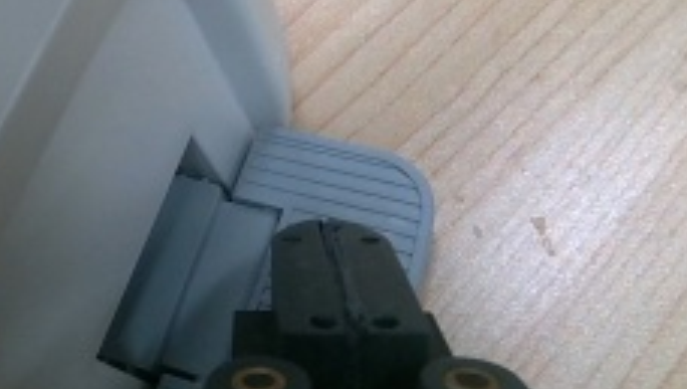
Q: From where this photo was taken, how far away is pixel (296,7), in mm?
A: 156 millimetres.
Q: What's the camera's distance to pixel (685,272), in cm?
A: 11.7 centimetres.
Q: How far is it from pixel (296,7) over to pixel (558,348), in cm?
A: 9.4 centimetres.
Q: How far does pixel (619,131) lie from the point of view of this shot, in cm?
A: 13.0 centimetres.
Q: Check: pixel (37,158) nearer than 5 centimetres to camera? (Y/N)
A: N.
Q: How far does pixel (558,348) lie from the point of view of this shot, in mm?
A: 114 millimetres.
